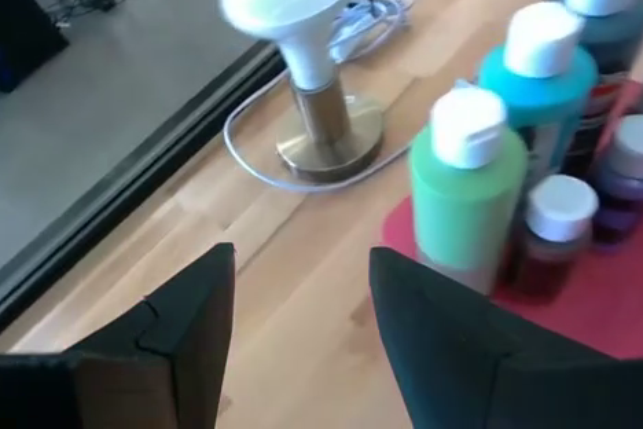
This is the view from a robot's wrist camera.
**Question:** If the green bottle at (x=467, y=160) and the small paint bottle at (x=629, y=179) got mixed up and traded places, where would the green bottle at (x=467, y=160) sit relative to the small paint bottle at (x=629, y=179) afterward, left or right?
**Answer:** right

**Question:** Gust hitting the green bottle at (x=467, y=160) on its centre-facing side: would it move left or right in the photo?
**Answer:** right

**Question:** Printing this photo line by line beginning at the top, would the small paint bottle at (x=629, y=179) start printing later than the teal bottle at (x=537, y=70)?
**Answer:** yes

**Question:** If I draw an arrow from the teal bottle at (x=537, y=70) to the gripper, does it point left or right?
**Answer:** left

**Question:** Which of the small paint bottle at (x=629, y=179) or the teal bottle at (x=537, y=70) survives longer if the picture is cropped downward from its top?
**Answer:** the small paint bottle

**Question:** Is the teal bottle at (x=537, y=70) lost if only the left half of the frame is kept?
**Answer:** yes

